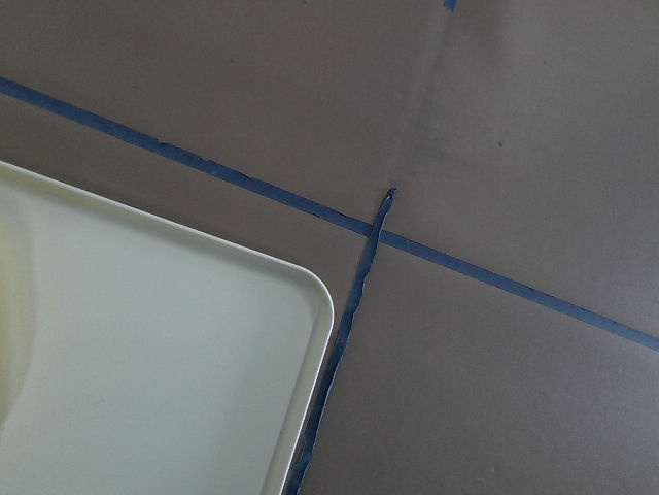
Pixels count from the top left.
How much is the distance from point column 331, row 388 to point column 24, row 344 in cm? Number only. -> 19.8
Which has the lower depth value, point column 331, row 388 or point column 602, row 241? -> point column 331, row 388
Depth check: is point column 386, row 170 in front of point column 24, row 344 from the camera's point of view? -> no
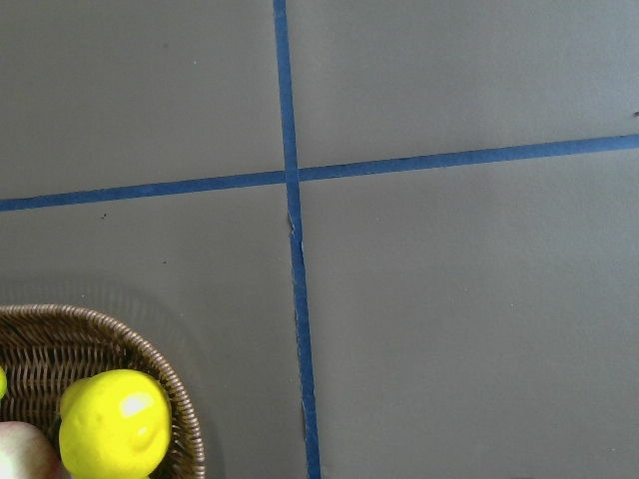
How much is the distance from point column 583, row 226 to point column 572, row 41 in cm? Number only. -> 13.9
